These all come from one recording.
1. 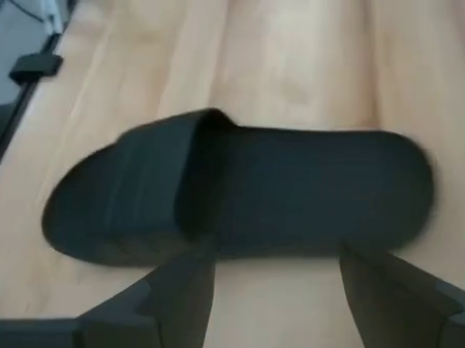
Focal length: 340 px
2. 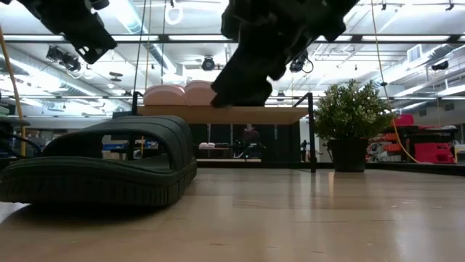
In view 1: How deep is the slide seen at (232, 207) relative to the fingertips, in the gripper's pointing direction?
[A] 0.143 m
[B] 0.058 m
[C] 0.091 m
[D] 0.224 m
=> C
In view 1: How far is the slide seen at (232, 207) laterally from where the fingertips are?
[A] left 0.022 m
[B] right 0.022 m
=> A
